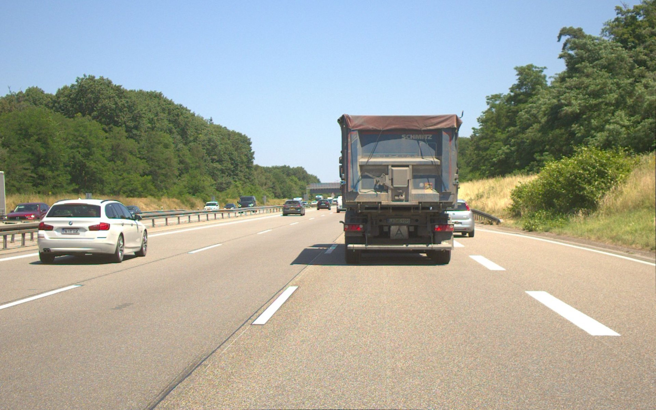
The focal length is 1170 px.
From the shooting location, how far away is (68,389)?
9452 millimetres

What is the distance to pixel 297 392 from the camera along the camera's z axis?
30.4ft

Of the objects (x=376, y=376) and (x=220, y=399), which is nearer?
(x=220, y=399)

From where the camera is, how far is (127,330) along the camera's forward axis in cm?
1355

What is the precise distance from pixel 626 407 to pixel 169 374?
3922 mm

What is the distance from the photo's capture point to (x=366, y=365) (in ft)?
35.2

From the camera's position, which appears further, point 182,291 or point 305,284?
point 305,284

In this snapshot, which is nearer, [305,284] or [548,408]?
[548,408]

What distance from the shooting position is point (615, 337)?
12923 mm

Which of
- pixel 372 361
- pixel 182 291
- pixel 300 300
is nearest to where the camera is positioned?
pixel 372 361

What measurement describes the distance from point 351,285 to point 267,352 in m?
8.64

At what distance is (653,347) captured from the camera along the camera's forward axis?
1195cm

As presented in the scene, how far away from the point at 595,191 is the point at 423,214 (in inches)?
999

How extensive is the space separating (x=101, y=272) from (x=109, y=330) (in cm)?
1055

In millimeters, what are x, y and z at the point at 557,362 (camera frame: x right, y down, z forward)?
(2162, 1500, 10916)

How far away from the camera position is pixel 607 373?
1024 cm

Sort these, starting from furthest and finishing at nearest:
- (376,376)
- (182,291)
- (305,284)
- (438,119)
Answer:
(438,119), (305,284), (182,291), (376,376)

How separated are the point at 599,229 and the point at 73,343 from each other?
32780 mm

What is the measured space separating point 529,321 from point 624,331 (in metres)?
1.46

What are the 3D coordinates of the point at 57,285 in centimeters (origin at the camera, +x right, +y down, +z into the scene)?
(-468, 147, 2045)

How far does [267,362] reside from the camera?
432 inches

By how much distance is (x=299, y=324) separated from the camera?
1417 centimetres

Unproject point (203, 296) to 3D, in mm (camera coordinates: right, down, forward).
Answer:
(-1906, 1470, 18231)
